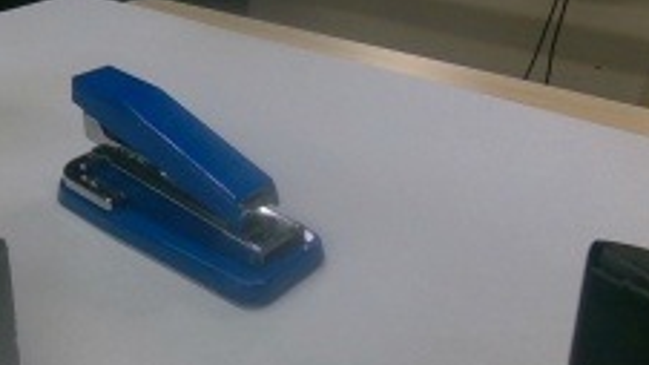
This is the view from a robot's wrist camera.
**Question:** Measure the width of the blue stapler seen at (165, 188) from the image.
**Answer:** 0.057 meters.

